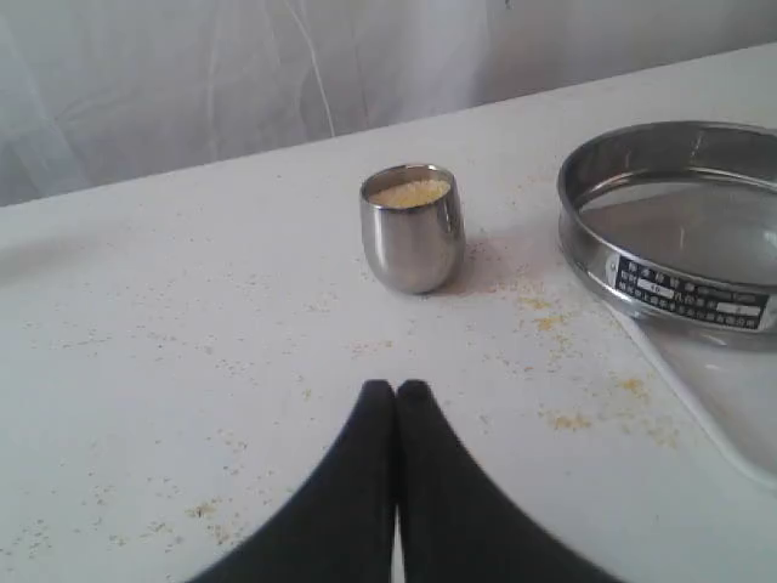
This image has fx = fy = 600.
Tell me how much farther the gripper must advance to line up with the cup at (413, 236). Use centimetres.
About 27 centimetres.
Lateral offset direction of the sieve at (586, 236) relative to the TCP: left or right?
Right.
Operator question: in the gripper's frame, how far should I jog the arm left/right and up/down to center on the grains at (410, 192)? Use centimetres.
Right 2 centimetres, then down 3 centimetres.
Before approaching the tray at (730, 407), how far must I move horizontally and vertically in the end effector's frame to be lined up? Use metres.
Right 0.18 metres, then down 0.11 metres.
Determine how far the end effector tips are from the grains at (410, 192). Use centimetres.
About 31 centimetres.
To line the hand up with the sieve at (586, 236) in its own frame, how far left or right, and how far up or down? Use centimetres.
Right 12 centimetres, then down 4 centimetres.
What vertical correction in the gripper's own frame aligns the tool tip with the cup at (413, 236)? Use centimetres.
Down 5 centimetres.
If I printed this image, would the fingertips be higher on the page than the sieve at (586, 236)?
No.
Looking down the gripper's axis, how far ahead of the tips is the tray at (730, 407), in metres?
About 0.17 metres.
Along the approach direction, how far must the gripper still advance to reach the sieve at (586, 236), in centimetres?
About 25 centimetres.
